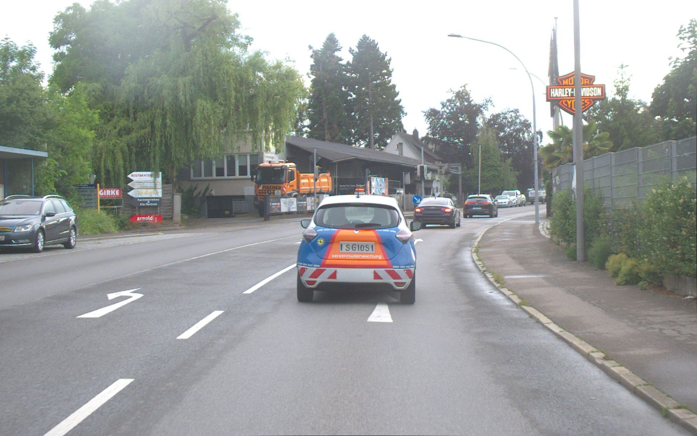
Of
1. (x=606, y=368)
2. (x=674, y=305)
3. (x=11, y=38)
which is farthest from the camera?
(x=11, y=38)

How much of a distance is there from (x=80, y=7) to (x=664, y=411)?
71542mm

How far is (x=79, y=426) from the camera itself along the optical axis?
8.14 metres

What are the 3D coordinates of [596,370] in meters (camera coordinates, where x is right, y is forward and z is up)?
(2.22, 11.03, -1.38)

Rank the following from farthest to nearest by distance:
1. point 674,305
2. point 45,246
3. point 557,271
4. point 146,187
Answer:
point 146,187 → point 45,246 → point 557,271 → point 674,305

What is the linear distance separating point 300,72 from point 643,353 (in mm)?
63198

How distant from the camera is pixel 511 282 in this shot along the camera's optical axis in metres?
20.9

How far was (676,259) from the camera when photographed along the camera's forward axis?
17903 mm

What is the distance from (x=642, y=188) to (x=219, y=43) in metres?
50.9

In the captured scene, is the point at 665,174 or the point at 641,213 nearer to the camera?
the point at 665,174

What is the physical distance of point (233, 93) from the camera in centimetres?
6867

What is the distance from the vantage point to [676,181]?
18264 millimetres

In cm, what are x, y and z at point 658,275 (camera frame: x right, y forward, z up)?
(466, 1857, -92)

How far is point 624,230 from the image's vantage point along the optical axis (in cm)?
2315

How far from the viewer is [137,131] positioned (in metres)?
68.0

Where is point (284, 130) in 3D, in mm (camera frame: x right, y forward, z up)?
(-3748, 75853, 5021)

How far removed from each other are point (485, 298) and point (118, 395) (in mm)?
9658

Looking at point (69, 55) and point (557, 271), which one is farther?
point (69, 55)

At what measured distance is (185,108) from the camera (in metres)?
68.4

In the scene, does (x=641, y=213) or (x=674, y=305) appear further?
(x=641, y=213)

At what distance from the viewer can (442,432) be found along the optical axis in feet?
26.3

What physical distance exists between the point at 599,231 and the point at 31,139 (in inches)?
807

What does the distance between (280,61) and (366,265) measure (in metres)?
55.7
